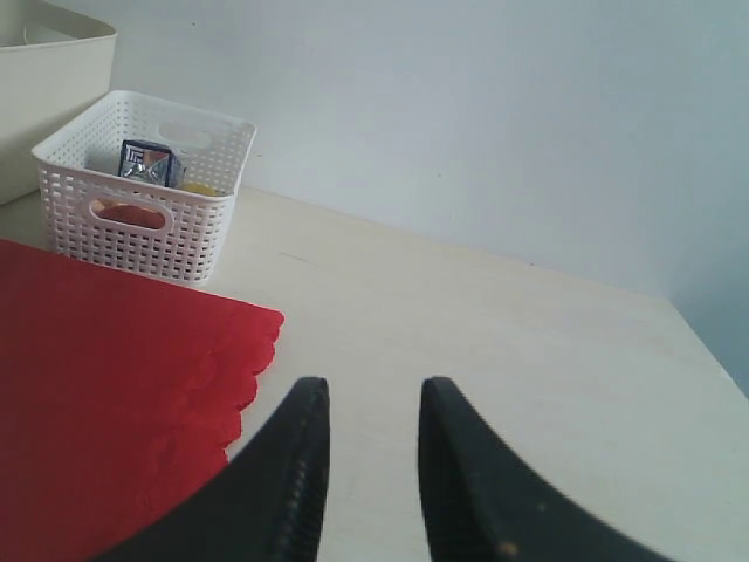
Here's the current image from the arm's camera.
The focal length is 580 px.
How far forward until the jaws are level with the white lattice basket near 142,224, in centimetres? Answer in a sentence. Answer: For the fingertips to be even with the white lattice basket near 142,224, the arm must advance 33.3 cm.
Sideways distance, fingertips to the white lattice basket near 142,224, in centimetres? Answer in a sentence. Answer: To line the gripper up with the white lattice basket near 142,224, it needs to move 17.6 cm to the left.
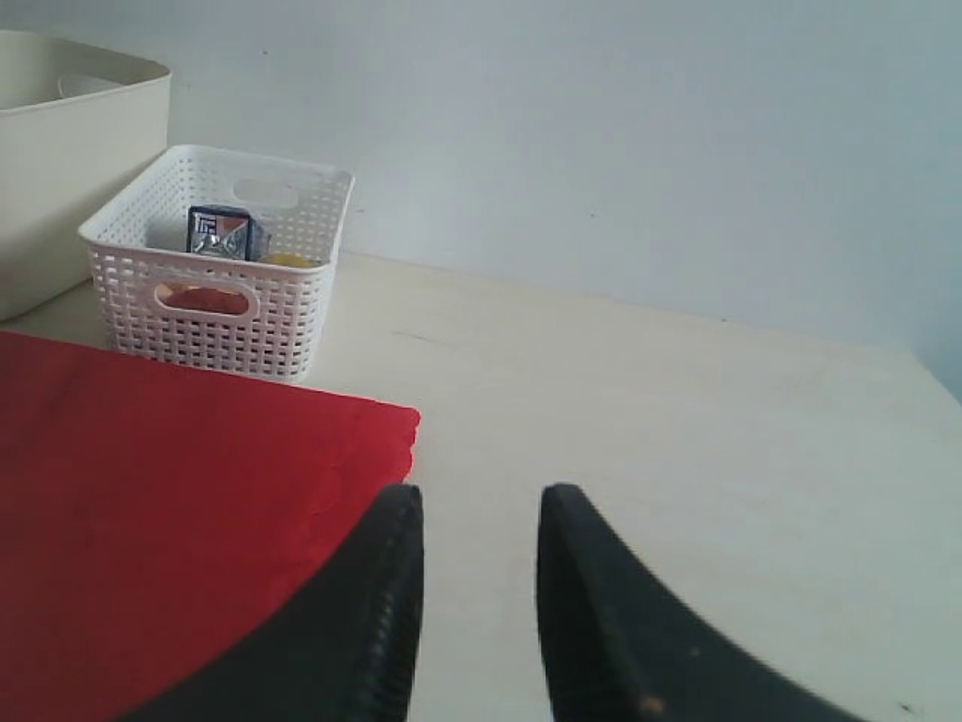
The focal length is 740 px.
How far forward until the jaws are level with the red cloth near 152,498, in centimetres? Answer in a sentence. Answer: For the fingertips to be even with the red cloth near 152,498, the arm must advance 22.2 cm.
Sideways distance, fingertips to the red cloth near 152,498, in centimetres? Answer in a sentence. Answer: To line the gripper up with the red cloth near 152,498, it needs to move 16.2 cm to the left.
